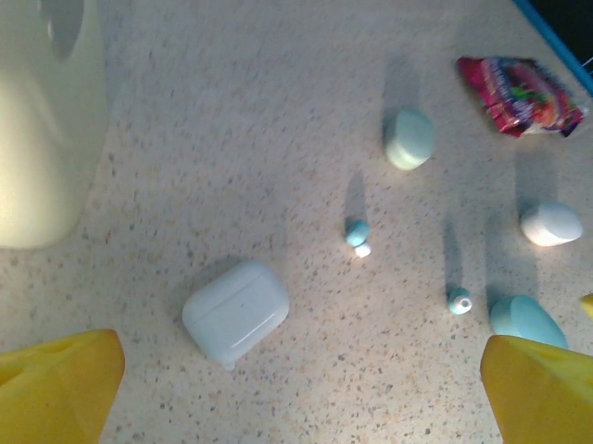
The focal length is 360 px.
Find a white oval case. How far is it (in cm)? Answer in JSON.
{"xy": [551, 224], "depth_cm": 33.4}
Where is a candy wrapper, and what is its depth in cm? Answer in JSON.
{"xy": [521, 94], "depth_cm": 39.1}
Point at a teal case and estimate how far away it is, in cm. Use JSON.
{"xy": [528, 320], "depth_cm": 27.0}
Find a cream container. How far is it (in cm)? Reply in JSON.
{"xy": [37, 120], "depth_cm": 13.3}
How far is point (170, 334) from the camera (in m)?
0.205
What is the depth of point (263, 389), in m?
0.210
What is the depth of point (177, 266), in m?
0.223
